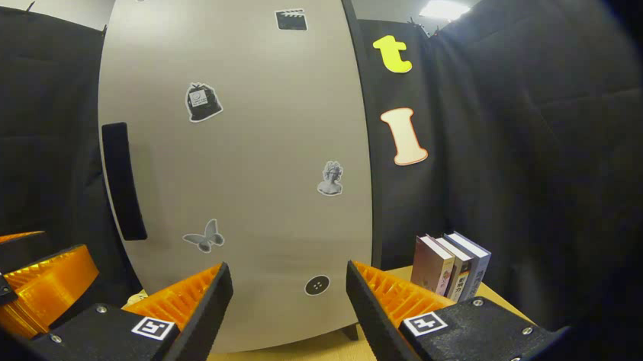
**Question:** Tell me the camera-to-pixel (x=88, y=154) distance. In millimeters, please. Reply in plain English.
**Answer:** Looks like 597 mm.

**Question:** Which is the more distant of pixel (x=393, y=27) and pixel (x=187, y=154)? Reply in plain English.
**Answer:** Probably pixel (x=393, y=27).

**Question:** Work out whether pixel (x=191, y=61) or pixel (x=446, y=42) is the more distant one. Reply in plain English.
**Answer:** That would be pixel (x=446, y=42).

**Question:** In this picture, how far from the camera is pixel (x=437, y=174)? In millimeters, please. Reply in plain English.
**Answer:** That's 998 mm.

